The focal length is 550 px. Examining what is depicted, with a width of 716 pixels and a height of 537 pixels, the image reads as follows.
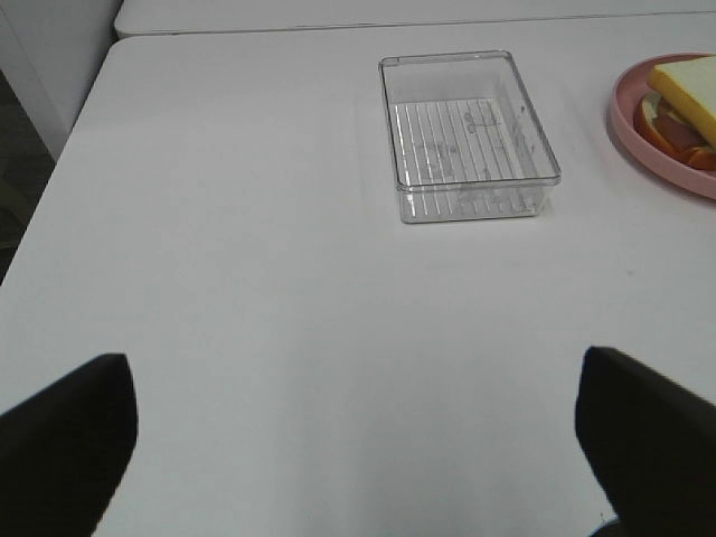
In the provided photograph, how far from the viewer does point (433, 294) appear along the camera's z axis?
0.43 meters

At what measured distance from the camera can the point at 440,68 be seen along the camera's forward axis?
0.56 metres

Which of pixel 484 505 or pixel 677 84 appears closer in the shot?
pixel 484 505

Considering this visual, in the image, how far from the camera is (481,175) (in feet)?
1.69

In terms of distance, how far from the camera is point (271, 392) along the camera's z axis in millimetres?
378

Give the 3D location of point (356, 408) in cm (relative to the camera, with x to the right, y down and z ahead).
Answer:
(0.0, 11.0, 36.9)

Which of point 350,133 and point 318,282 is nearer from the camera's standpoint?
point 318,282

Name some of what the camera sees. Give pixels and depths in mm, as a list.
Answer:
- sandwich (688,94): 493 mm

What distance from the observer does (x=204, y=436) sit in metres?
0.36

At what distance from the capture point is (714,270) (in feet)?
1.44

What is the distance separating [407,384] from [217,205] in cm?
23.6

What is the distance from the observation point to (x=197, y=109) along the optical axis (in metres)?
0.58

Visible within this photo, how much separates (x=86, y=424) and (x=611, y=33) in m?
0.72

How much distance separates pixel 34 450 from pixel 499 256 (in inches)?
15.83

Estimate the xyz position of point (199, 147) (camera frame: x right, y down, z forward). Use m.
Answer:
(-0.154, -0.095, 0.545)

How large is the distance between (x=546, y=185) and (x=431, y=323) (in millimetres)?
149

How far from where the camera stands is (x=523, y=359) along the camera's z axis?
1.283ft

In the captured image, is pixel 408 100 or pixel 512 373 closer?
pixel 512 373
